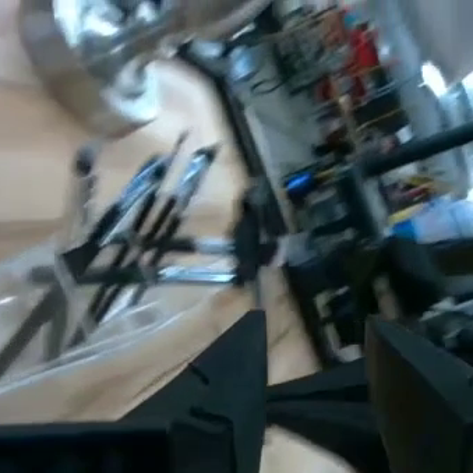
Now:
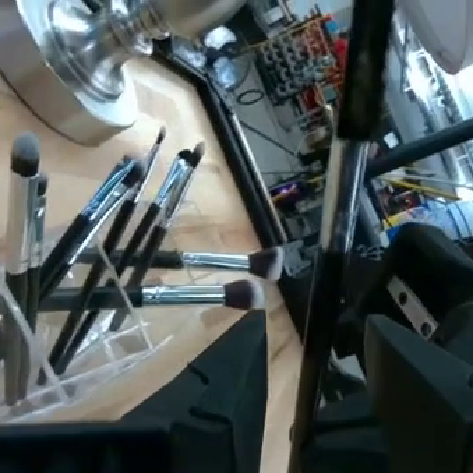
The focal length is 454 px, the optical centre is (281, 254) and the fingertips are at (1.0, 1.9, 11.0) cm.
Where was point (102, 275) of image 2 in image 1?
[126, 257]
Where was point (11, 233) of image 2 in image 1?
[66, 218]
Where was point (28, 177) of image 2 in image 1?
[83, 177]
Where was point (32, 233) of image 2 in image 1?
[80, 219]
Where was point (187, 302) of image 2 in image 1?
[200, 281]
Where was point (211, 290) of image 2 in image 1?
[220, 274]
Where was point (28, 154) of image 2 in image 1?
[87, 158]
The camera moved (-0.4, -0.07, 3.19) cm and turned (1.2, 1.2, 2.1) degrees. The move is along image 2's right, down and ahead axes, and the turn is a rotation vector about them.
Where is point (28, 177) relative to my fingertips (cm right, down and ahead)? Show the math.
Match in image 1: (83, 177)
Lens distortion: small
Without the rotation = (83, 177) rotated by (-1.2, -1.2, -2.1) degrees = (70, 194)
Shift in x = 70 - 28 = 42 px
Pixels from centre = 70 - 281 = -211 px
Depth = (focal length * move right - pixels from centre * move ahead) / shift = (454 * (-0.4) - (-211) * 3.19) / 42 = (-181.6 - (-673.09)) / 42 = 491.49 / 42 = 11.7 cm
Right of the camera = (x - centre x) * depth / focal length = (28 - 281) * 11.7 / 454 = -6.5 cm
Down from the camera = (y - centre y) * depth / focal length = (177 - 254) * 11.7 / 454 = -2.0 cm
Offset = (right, down, depth) - fingertips = (-6.5, -2.0, 11.7) - (1.0, 1.9, 11.0) = (-7.5, -3.9, 0.7) cm
Between the fingers? no
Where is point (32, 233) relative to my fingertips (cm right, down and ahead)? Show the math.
Match in image 1: (80, 219)
Lens distortion: small
Without the rotation = (80, 219) rotated by (-1.2, -1.2, -2.1) degrees = (68, 236)
Shift in x = 68 - 32 = 36 px
Pixels from centre = 68 - 281 = -213 px
Depth = (focal length * move right - pixels from centre * move ahead) / shift = (454 * (-0.4) - (-213) * 3.19) / 36 = (-181.6 - (-679.47)) / 36 = 497.87 / 36 = 13.8 cm
Right of the camera = (x - centre x) * depth / focal length = (32 - 281) * 13.8 / 454 = -7.6 cm
Down from the camera = (y - centre y) * depth / focal length = (233 - 254) * 13.8 / 454 = -0.6 cm
Offset = (right, down, depth) - fingertips = (-7.6, -0.6, 13.8) - (1.0, 1.9, 11.0) = (-8.6, -2.5, 2.8) cm
Between the fingers? no
